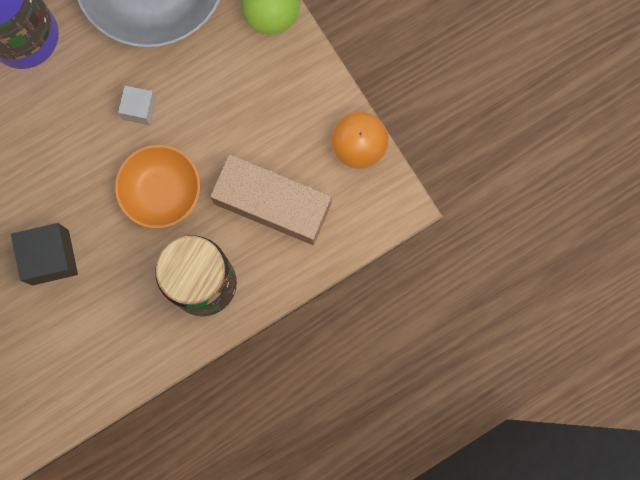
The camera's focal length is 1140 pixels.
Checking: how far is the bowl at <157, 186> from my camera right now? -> 1.37m
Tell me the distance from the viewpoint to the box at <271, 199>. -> 1.32m
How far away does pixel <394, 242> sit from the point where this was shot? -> 1.37m
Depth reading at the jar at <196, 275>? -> 1.22m
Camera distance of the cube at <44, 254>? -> 1.31m
